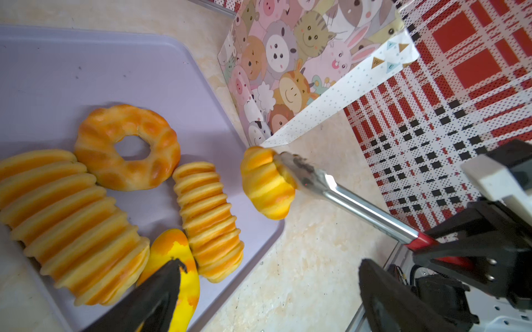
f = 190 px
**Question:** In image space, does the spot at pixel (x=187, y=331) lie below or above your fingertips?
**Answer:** Below.

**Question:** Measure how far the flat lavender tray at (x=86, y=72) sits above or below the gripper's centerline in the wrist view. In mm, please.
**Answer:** Up by 79 mm.

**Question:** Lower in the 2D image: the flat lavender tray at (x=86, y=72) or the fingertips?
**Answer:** The fingertips.

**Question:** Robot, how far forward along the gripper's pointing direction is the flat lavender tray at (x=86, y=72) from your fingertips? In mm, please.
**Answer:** 206 mm.

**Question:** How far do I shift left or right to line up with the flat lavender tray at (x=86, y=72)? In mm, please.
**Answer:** Left by 233 mm.

